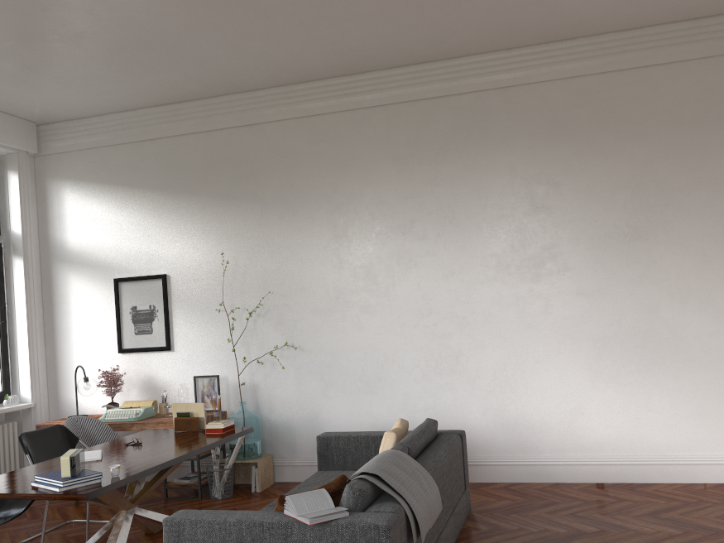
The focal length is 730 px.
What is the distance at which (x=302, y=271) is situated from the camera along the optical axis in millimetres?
7378

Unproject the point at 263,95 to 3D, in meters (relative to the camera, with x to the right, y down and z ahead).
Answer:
(-1.00, -1.79, 7.54)

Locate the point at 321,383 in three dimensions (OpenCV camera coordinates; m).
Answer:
(-0.40, 1.12, 7.28)

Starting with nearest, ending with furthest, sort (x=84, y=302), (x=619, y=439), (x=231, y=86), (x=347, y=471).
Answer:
(x=347, y=471) < (x=619, y=439) < (x=231, y=86) < (x=84, y=302)

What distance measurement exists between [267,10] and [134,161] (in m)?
2.99

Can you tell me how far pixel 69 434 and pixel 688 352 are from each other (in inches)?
213

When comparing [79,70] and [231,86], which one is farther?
[231,86]

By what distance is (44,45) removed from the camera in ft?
19.8

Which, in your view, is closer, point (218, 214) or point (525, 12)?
point (525, 12)

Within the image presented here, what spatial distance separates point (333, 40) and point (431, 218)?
1.86 metres

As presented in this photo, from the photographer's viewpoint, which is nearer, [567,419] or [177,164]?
[567,419]

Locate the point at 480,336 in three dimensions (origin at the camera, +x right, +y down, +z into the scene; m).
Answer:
(1.11, 0.61, 6.87)

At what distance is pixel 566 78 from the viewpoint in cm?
675

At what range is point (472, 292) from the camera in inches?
272

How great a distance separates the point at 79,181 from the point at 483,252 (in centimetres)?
452

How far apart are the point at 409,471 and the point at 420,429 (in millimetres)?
1088

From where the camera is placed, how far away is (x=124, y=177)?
7.98 metres

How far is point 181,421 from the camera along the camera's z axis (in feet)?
20.0

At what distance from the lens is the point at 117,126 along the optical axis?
7.98m

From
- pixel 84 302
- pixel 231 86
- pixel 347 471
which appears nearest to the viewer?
pixel 347 471

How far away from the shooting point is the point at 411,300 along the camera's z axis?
7.06 m

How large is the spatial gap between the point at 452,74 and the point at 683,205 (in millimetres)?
2397

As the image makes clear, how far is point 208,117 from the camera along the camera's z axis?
7690 mm
